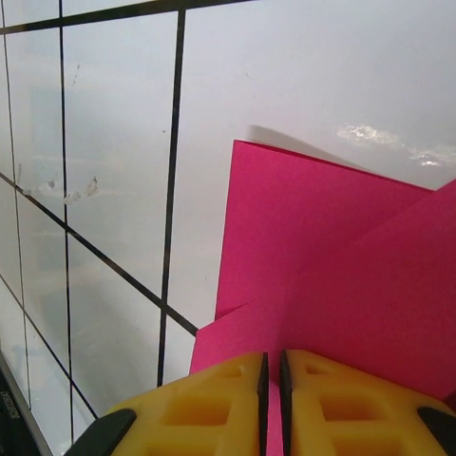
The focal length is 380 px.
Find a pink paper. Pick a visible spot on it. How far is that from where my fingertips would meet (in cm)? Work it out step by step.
Where the fingertips would meet: at (275, 370), depth: about 9.3 cm
Pink paper: at (418, 306), depth: about 6.6 cm
Forward = object depth - fingertip depth = 6.6 - 9.3 = -2.7 cm
Right of the fingertips: about 2.4 cm
Down from the fingertips: about -2.1 cm
Straight-line distance = sqrt(forward^2 + right^2 + down^2) = sqrt((-2.7)^2 + 2.4^2 + (-2.1)^2) = 4.2 cm
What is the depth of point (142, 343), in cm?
15.5
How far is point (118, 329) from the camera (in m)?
0.17
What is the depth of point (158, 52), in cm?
12.1
